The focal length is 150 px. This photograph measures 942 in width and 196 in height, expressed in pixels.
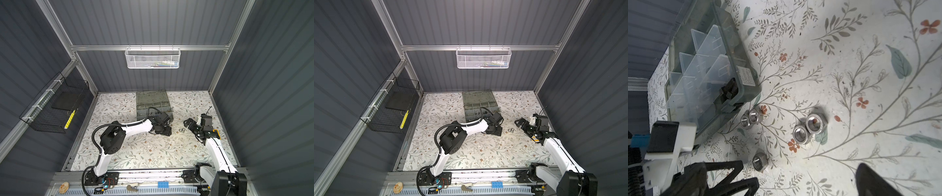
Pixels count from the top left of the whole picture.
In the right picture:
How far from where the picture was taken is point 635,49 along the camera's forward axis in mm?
571

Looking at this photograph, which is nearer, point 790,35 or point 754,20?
point 790,35

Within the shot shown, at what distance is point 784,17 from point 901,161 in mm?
227

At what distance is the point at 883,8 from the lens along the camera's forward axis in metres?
0.156

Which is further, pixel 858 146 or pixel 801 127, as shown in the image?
pixel 801 127

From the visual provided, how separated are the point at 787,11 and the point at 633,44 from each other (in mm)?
670

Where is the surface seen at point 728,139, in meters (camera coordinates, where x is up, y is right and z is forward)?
(-0.080, -0.120, 0.323)

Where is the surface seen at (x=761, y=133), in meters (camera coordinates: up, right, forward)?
(-0.057, -0.040, 0.265)

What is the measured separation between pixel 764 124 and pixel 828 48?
154 millimetres

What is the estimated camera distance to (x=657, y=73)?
63.6 cm

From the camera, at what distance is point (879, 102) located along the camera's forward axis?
16.2 centimetres

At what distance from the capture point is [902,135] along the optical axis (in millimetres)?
151

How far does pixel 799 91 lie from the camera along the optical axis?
0.718 feet

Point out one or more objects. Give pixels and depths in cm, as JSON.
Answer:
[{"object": "open organiser case", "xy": [714, 66], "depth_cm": 24.1}, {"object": "dark screw", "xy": [728, 89], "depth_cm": 29.0}]

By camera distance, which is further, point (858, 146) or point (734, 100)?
point (734, 100)

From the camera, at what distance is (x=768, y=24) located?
0.254m

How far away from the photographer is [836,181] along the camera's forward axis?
190 mm

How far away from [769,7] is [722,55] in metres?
0.113
